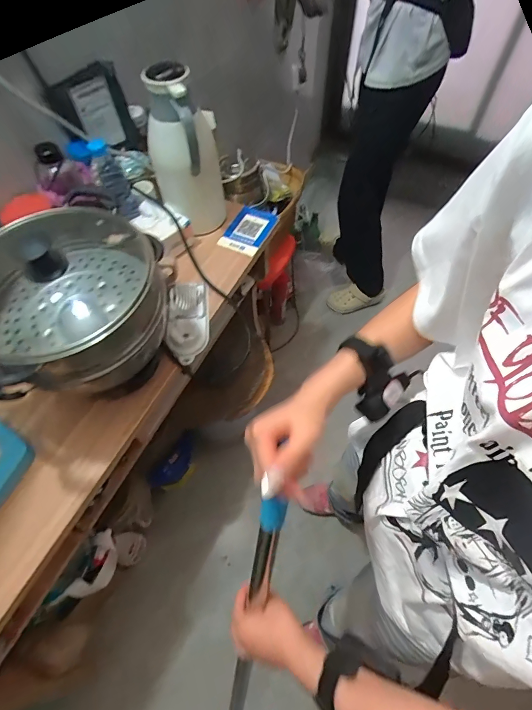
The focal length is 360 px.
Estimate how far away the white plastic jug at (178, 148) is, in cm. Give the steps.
Edge pixels: (170, 61), (195, 235)
True size ≈ 35.2 cm
Size in pixels = √((195 - 170)² + (235 - 61)²) = 176 px
Depth = focal length · true size / size in pixels = 360 · 35.2 / 176 = 72.0 cm
